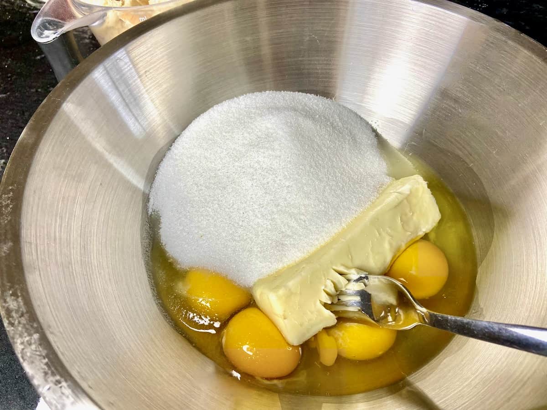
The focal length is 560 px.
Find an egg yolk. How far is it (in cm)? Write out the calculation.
Location: (258, 345)
Edges: (228, 322), (291, 371)
Apparent span = sqrt((291 - 228)^2 + (371 - 322)^2) = 80 px
Physical span: about 3.9 cm
Distance from the camera = focal length * physical span / apparent span = 560 * 3.9 / 80 = 27.3 cm
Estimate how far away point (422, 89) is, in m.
0.335
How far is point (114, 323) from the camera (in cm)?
24.8
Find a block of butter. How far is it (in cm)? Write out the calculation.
Location: (346, 253)
Edges: (272, 320), (430, 191)
Apparent span = sqrt((430 - 272)^2 + (320 - 191)^2) = 204 px
Physical span: about 10.2 cm
Distance from the camera = focal length * physical span / apparent span = 560 * 10.2 / 204 = 28.0 cm
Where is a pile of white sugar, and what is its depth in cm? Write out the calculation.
Location: (263, 183)
Edges: (160, 226), (375, 137)
Apparent span = sqrt((375 - 160)^2 + (226 - 137)^2) = 233 px
Physical span: about 12.5 cm
Distance from the camera = focal length * physical span / apparent span = 560 * 12.5 / 233 = 30.0 cm
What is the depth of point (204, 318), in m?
0.294
